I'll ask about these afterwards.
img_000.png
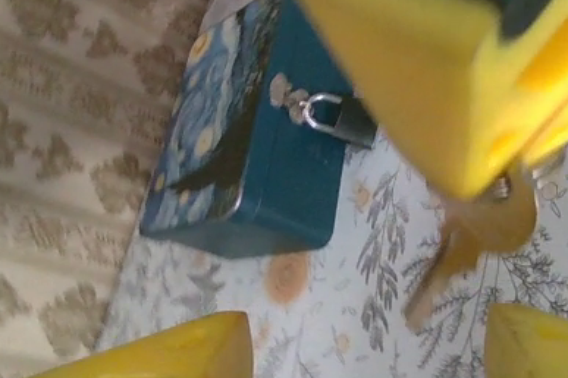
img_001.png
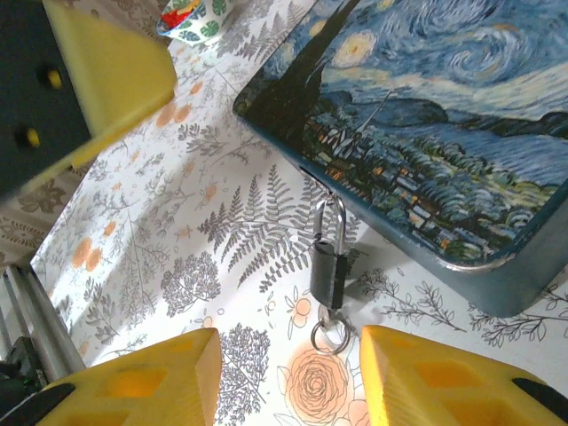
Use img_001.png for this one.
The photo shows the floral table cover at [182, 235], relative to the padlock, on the left.
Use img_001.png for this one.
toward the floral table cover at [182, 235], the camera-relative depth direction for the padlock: farther
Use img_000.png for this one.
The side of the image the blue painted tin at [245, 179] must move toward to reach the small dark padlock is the right.
